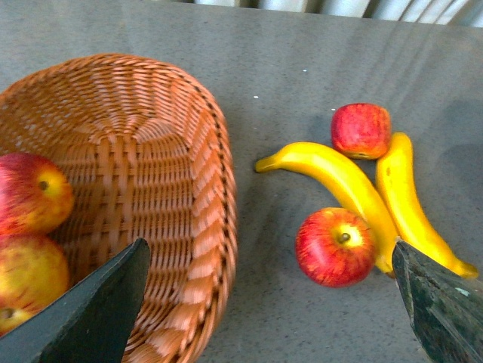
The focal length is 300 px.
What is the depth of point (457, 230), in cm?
35.1
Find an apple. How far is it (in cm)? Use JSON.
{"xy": [334, 240], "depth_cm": 25.6}
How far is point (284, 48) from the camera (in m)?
0.498
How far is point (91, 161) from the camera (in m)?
0.318
